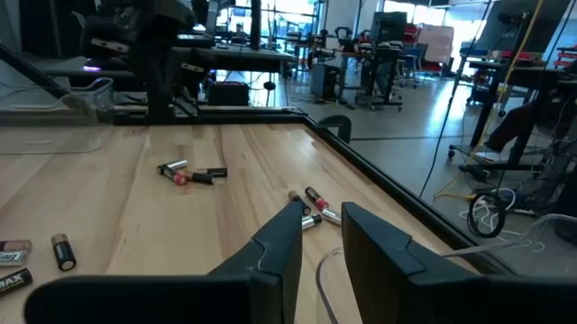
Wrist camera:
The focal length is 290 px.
The distance from the camera to the small black-and-copper cylindrical battery @ [60, 244] is 292 millimeters.
Centering the tool tip on the small black-and-copper cylindrical battery @ [60, 244] calls for a sideways translation of 242 millimeters to the left.
To grasp the small grey battery @ [329, 214], the jaws have to slide right.
To face the small grey battery @ [329, 214] head-on, the arm should shift in its camera frame down.
Moving straight along its axis, the tool tip reaches the level of the small grey battery @ [329, 214] after 247 millimeters.
